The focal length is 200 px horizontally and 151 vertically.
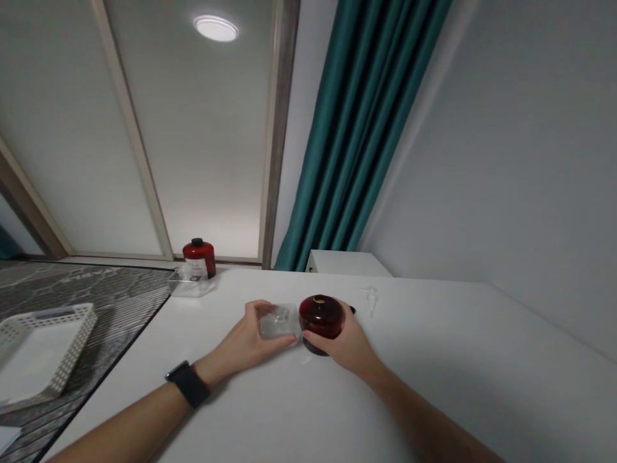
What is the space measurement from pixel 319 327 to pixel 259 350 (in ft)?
0.338

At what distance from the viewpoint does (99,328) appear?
501mm

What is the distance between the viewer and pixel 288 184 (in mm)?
1181

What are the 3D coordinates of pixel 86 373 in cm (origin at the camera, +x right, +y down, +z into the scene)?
(-52.3, 44.7, 40.1)

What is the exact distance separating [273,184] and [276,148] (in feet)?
0.846

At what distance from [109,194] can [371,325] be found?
181.3 centimetres

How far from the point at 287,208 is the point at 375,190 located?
509 mm

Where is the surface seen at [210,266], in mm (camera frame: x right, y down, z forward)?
(-260, 124, 501)

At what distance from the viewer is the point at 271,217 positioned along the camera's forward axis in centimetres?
135.6

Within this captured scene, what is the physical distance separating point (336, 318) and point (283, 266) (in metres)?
1.195

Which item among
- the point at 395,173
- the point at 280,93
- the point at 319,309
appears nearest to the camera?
the point at 319,309

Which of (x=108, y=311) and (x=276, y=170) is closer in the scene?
(x=108, y=311)

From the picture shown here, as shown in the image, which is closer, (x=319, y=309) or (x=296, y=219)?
(x=319, y=309)

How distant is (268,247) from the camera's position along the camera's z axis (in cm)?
151.1

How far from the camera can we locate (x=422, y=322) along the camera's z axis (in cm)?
48.2

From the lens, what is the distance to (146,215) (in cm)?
139.0

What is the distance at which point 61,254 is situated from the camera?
5.088ft

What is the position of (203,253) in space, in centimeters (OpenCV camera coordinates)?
(-26.5, 7.5, 47.6)

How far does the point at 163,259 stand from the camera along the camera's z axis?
5.552 ft

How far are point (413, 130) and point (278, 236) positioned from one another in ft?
3.504

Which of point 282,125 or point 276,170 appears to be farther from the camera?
point 276,170

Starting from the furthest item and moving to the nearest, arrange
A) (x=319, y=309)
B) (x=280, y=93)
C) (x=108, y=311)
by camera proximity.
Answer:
(x=280, y=93) > (x=108, y=311) > (x=319, y=309)

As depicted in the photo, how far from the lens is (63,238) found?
1.445 metres
